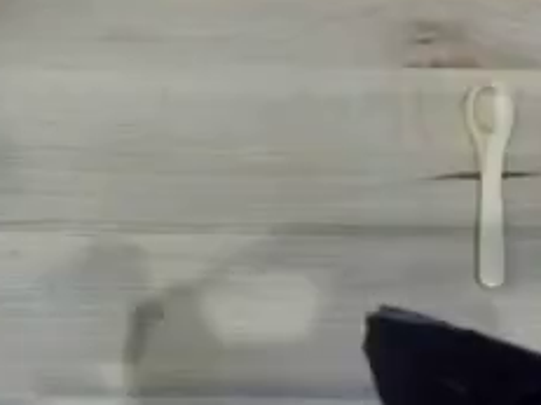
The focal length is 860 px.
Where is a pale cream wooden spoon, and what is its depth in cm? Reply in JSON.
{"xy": [490, 122], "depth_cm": 46.1}
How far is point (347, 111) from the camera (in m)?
0.465
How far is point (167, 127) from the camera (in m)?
0.468
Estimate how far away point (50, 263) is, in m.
0.470
